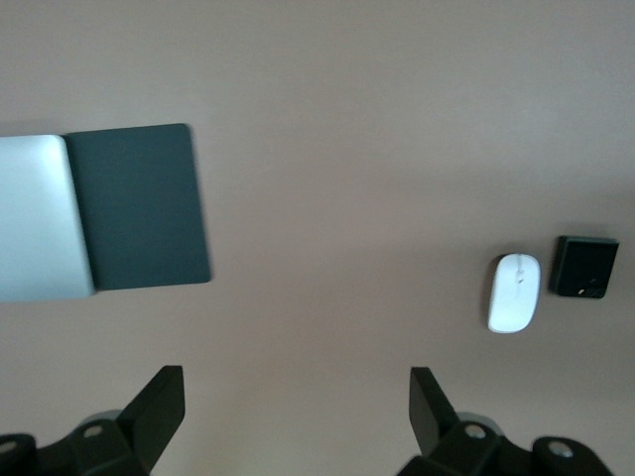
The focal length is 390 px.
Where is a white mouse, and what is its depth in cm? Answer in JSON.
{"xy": [517, 278], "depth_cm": 50.8}
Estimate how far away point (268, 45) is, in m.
0.454
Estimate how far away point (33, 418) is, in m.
0.561
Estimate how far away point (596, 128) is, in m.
0.485
